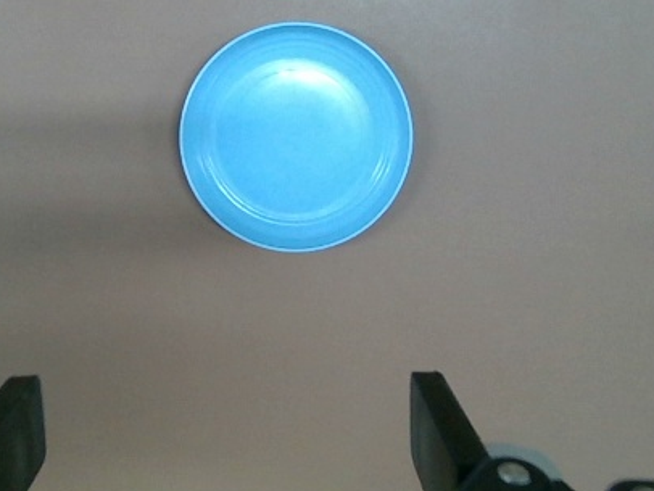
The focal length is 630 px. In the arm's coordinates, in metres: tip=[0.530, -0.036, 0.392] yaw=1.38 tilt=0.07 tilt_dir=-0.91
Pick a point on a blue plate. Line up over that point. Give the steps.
Blue plate: pixel (298, 136)
Where the gripper would land: (274, 147)
Gap right in the image ~ 0.022 m
Gap up in the image ~ 0.009 m
Image right, in the arm's axes = (cos(yaw), sin(yaw)) = (cos(1.38), sin(1.38)) = (0.190, 0.982)
Image up, in the arm's axes = (-sin(yaw), cos(yaw)) = (-0.982, 0.190)
Move = gap right * image right + gap up * image up = 0.022 * (0.190, 0.982) + 0.009 * (-0.982, 0.190) = (-0.005, 0.023) m
Goal = tip + move = (0.530, -0.036) + (-0.005, 0.023) = (0.525, -0.013) m
Length of the move = sqrt((-0.005)**2 + 0.023**2) = 0.024 m
Already lined up (within 0.02 m)? 0.024 >= 0.02, so no
